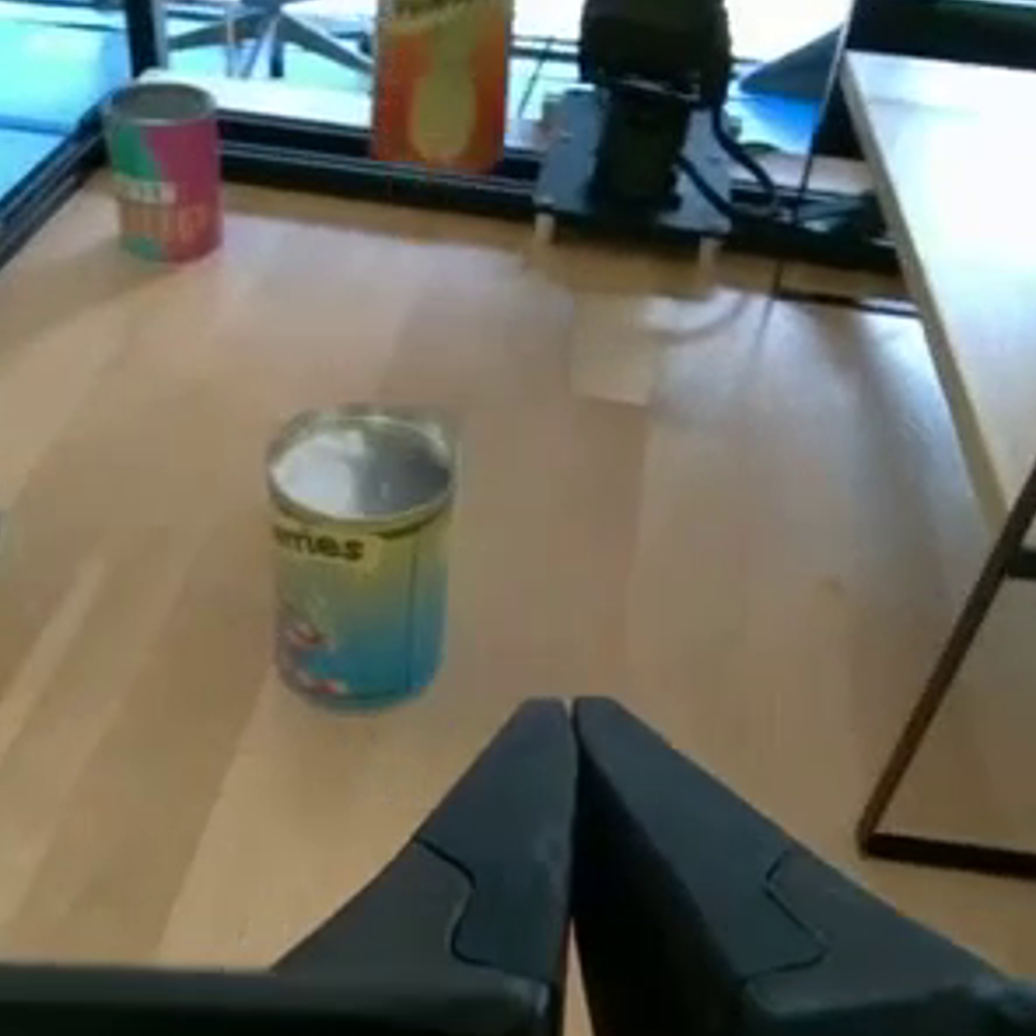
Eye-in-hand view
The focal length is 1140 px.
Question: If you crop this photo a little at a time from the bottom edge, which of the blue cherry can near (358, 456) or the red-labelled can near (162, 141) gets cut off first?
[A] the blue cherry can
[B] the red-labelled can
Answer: A

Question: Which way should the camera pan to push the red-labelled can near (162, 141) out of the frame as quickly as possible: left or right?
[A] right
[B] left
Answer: A

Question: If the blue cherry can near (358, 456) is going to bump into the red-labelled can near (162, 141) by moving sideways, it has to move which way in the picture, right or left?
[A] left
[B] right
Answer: A

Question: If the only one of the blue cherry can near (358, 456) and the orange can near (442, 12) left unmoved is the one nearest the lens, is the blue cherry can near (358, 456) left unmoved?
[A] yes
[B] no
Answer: A

